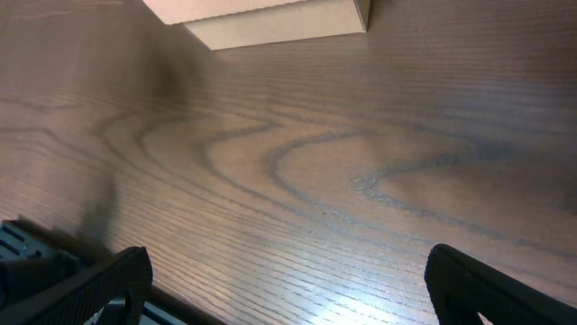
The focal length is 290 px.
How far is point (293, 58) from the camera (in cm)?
30.8
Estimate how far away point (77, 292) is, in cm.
6.5
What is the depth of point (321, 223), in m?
0.258
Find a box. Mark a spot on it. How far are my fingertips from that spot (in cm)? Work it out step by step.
Where the fingertips would meet: pixel (285, 268), depth ~ 9.5 cm
Box: pixel (229, 23), depth ~ 28.9 cm
Forward = object depth - fingertip depth = 28.9 - 9.5 = 19.4 cm
Right of the fingertips ~ -5.6 cm
Down from the fingertips ~ -17.2 cm
Distance = sqrt(forward**2 + right**2 + down**2) = sqrt(19.4**2 + (-5.6)**2 + (-17.2)**2) = 26.5 cm
